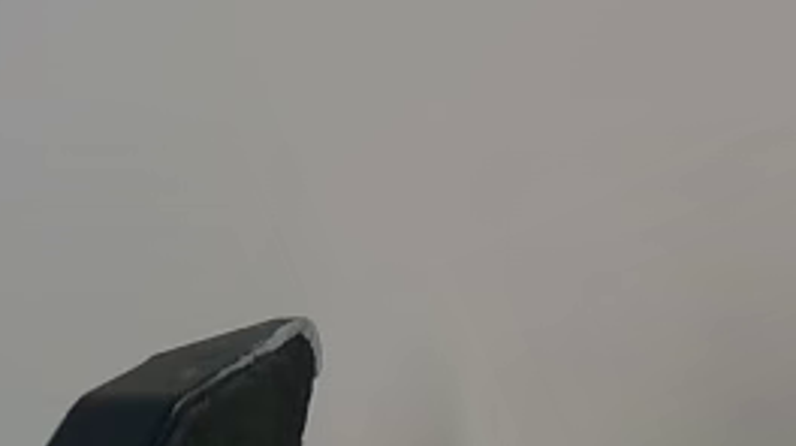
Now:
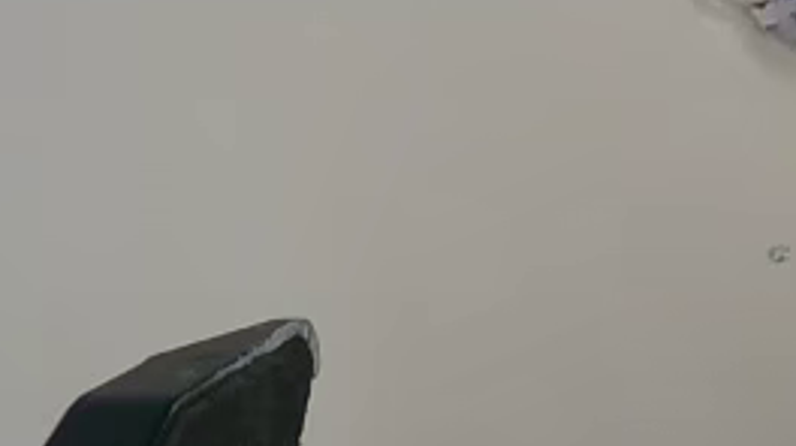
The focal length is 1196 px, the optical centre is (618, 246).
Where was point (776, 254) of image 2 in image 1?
out of view
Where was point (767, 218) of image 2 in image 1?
out of view
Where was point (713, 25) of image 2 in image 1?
out of view
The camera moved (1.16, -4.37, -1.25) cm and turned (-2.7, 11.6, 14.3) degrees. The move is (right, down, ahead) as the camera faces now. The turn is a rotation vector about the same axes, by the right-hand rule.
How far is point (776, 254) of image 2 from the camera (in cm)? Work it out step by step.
Same point in image 1: out of view, so can't triangulate
Depth ~ 19.6 cm
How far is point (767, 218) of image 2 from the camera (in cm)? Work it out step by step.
Same point in image 1: out of view, so can't triangulate
Depth ~ 20.0 cm
